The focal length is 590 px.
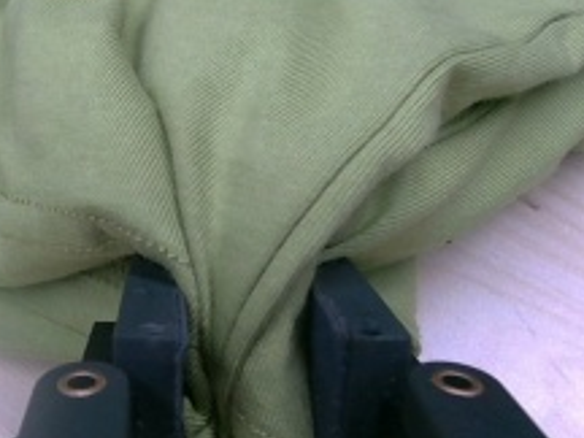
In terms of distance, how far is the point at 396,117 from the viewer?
9.2 cm

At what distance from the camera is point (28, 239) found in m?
0.09

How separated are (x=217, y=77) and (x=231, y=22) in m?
0.02

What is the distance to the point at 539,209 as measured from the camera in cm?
18.1

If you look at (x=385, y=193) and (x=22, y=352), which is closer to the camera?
(x=385, y=193)

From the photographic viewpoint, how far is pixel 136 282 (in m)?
0.09

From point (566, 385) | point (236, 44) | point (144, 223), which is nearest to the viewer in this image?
point (144, 223)

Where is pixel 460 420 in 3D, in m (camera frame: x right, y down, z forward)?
(0.018, 0.021, 0.065)

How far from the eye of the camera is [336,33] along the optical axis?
0.10 metres

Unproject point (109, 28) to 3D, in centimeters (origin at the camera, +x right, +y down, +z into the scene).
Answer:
(-3.2, -3.3, 10.0)

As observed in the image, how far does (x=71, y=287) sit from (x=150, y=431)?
6.0 cm

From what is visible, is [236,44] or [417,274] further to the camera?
[417,274]

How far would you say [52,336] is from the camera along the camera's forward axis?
123mm

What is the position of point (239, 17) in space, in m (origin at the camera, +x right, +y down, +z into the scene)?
(-0.010, -0.037, 0.111)

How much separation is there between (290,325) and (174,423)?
0.91 inches

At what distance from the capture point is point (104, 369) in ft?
0.23

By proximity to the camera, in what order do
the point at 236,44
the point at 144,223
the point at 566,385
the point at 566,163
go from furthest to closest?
the point at 566,163
the point at 566,385
the point at 236,44
the point at 144,223

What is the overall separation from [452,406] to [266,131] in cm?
4.7

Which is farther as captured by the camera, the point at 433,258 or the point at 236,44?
the point at 433,258

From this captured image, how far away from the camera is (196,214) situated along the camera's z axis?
0.282ft

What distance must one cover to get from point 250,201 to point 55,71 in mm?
37

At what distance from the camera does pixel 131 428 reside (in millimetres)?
61

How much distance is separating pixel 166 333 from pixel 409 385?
30mm
